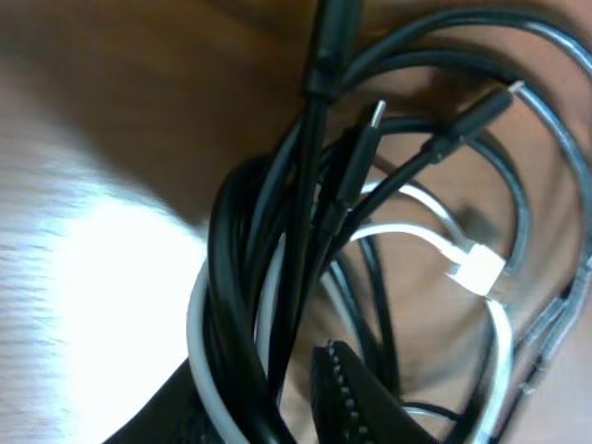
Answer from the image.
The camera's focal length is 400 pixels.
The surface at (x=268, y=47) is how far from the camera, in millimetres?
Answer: 94 millimetres
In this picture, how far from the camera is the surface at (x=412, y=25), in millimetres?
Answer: 100 millimetres
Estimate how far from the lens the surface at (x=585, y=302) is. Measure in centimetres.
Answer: 19.4 centimetres
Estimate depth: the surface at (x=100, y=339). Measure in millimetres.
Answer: 120 millimetres
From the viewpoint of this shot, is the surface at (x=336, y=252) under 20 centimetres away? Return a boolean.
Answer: true
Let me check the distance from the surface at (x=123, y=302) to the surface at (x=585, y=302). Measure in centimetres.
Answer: 20.3 centimetres
